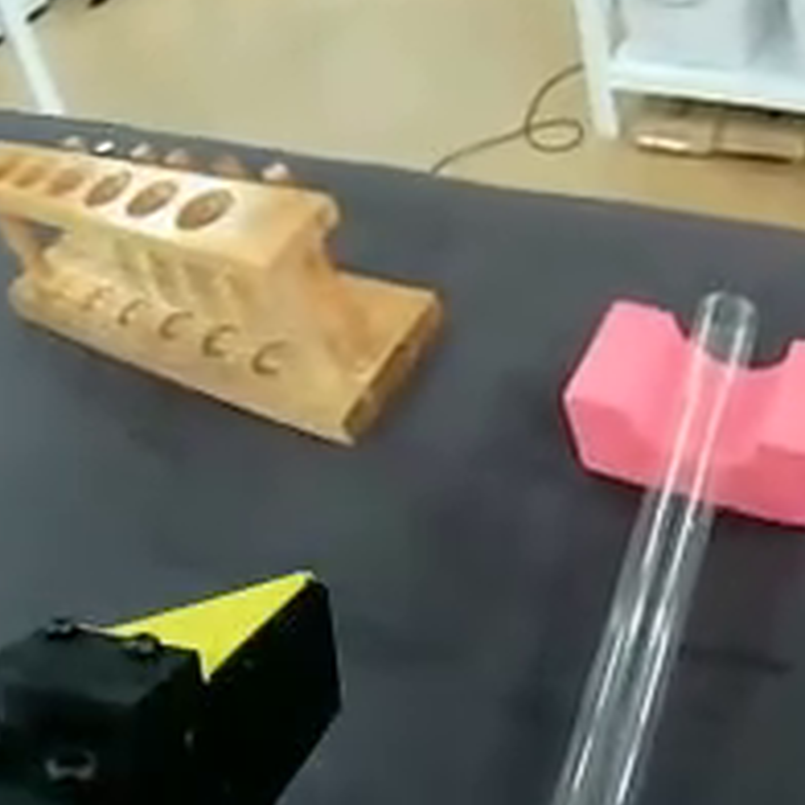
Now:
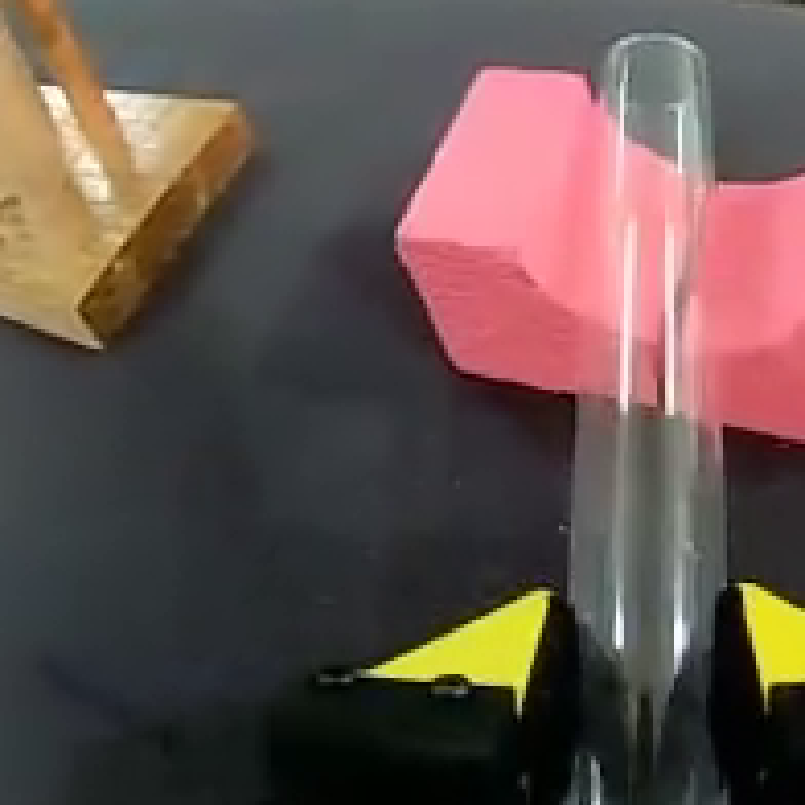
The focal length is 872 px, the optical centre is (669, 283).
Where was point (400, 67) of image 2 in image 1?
[546, 263]
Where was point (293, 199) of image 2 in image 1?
[474, 358]
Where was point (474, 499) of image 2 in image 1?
[583, 537]
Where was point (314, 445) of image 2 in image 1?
[494, 506]
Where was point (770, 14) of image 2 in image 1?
[784, 237]
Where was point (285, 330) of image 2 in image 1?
[474, 440]
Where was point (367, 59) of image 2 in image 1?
[517, 261]
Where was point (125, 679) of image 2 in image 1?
[376, 628]
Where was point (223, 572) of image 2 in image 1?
[440, 572]
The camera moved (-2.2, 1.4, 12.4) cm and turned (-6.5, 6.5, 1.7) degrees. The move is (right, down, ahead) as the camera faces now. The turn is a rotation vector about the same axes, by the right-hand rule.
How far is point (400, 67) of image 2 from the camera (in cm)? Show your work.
Match in image 1: (546, 263)
Lens distortion: too large to triangulate
Depth ≈ 21.9 cm
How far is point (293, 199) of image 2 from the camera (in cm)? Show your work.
Match in image 1: (474, 358)
Lens distortion: too large to triangulate
Depth ≈ 18.7 cm
